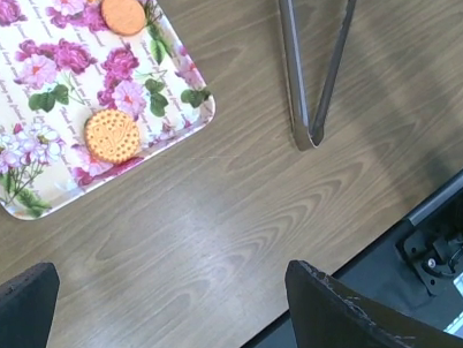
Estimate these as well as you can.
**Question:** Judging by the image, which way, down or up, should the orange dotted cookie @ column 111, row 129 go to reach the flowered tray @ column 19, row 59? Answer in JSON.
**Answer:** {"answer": "up"}

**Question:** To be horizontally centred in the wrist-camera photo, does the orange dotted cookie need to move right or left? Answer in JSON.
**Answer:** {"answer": "right"}

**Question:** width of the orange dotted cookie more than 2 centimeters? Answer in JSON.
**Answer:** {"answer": true}

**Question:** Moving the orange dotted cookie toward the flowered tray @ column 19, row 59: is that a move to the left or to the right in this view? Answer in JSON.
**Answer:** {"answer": "left"}

